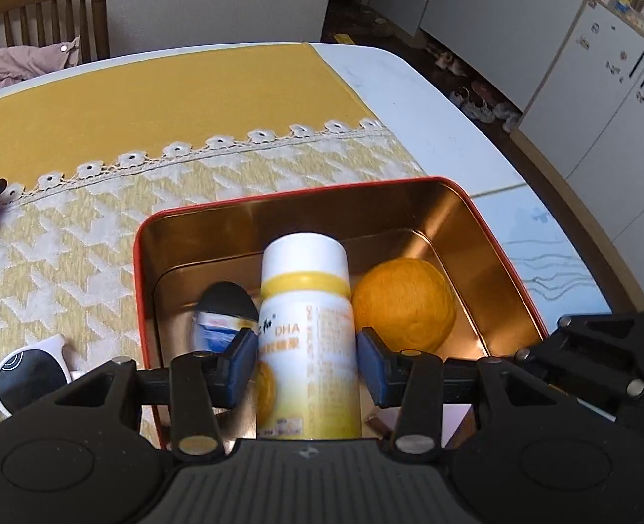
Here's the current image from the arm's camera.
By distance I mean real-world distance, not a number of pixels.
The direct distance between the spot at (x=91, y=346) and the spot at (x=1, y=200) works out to 15.4 centimeters.
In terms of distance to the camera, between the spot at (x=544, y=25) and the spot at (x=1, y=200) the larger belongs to the spot at (x=544, y=25).
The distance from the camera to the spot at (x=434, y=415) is 7.0 centimeters.
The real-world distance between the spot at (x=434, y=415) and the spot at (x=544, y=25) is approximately 207.4 centimeters.
